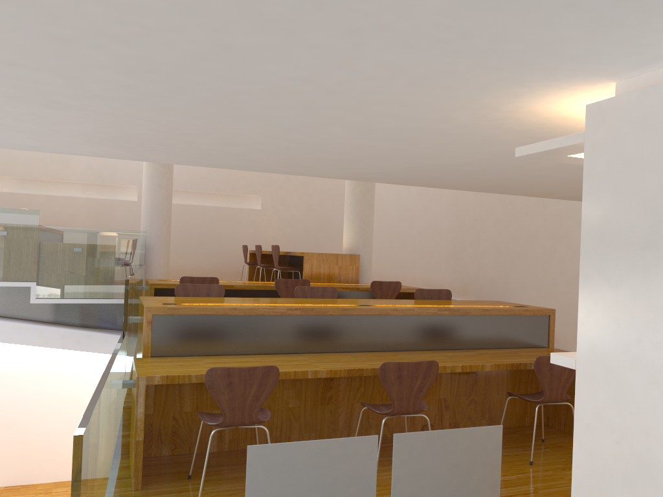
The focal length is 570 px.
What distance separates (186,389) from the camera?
3591 millimetres

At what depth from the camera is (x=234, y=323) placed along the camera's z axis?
375 cm

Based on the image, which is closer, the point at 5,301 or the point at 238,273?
the point at 5,301

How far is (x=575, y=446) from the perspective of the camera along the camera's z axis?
0.82m

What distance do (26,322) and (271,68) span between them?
20.5 ft

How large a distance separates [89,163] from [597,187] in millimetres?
10044

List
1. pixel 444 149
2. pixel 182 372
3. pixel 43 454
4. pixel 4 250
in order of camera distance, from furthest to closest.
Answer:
1. pixel 43 454
2. pixel 4 250
3. pixel 182 372
4. pixel 444 149

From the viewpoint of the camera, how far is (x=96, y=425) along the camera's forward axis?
193 centimetres

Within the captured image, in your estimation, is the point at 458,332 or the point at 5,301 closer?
the point at 458,332

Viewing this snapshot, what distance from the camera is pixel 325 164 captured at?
1.66 metres

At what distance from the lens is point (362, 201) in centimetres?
798

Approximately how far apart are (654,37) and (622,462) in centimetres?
52

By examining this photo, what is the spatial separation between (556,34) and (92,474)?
1.88 meters

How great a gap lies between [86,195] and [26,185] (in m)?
0.92

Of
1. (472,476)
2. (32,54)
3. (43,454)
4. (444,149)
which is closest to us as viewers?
(32,54)

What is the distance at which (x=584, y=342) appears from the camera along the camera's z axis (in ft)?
2.67

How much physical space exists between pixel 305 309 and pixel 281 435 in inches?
33.5

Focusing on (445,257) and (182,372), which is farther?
(445,257)

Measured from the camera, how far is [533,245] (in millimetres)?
7014

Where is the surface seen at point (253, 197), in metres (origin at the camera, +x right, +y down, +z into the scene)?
(-1.48, -0.97, 10.93)

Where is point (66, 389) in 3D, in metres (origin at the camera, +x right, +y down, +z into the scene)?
(-4.43, 2.35, 9.60)

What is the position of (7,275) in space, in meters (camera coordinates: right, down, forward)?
(-3.36, 0.28, 5.96)

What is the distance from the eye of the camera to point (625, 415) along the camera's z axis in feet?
2.44
